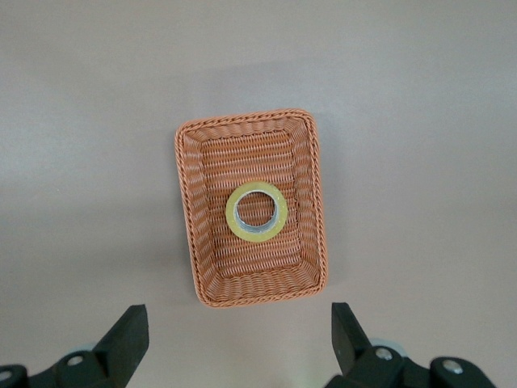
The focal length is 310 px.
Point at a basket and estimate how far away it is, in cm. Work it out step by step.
Position in the image: (224, 153)
Edge pixels: (242, 115), (266, 300)
Apparent span = √((266 - 242)² + (300 - 115)²) = 187 px
Real span ≈ 33.9 cm
Depth = focal length · real span / apparent span = 310 · 33.9 / 187 = 56.2 cm
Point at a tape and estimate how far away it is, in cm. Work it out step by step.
Position in the image: (252, 234)
Edge pixels: (225, 211), (287, 211)
Apparent span = 287 - 225 = 62 px
Real span ≈ 11.5 cm
Depth = focal length · real span / apparent span = 310 · 11.5 / 62 = 57.5 cm
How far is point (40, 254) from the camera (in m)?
0.610
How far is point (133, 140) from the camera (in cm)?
58.7
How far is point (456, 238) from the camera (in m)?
0.638
